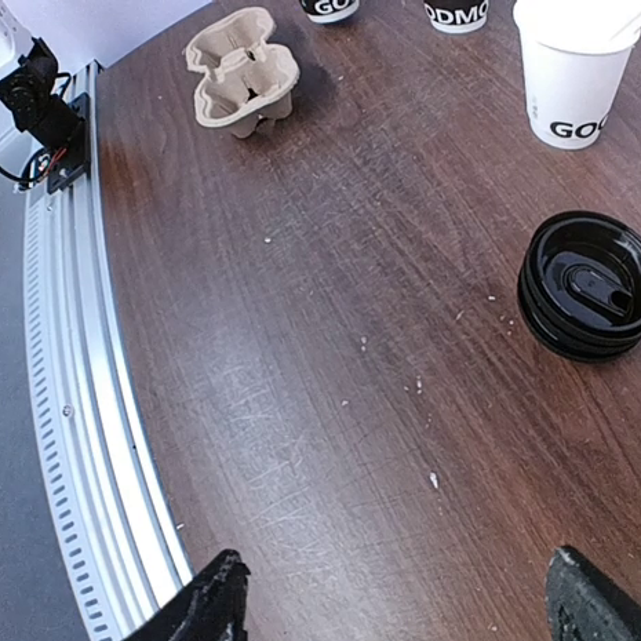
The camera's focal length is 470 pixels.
To line the hand up with the black lid, how far left or right, and how far up or down?
Right by 4.7 inches / up by 0.0 inches.
which direction should the robot hand go, and how much, to face the white cup at pixel (571, 76) straight on
Right by 4.6 inches / up by 5.3 inches.
Along the approach axis, how far is the black lid ahead of the jaws?
7.4 inches.
How far forward, along the gripper's axis, is the white cup at pixel (571, 76) from the tips of the jaws?
9.7 inches.
